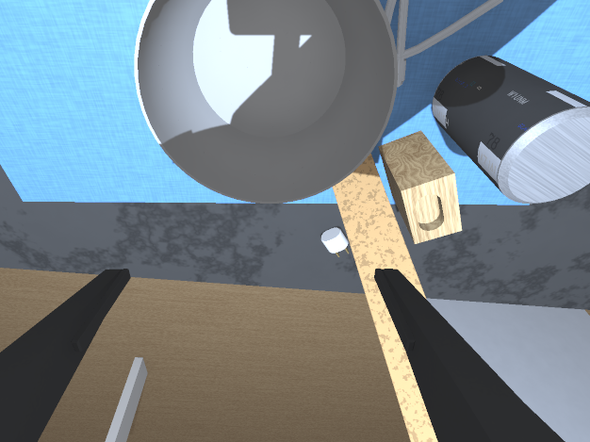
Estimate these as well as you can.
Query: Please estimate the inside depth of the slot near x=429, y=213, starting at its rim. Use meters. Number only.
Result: 0.010
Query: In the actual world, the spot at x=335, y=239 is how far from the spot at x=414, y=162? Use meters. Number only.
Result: 0.131
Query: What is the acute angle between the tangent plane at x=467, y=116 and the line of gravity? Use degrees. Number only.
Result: 0
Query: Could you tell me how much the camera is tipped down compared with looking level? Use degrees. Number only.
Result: 50
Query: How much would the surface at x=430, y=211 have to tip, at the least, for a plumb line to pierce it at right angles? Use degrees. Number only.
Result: 0
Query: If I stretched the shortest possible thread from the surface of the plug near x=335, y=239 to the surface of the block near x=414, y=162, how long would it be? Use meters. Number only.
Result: 0.068
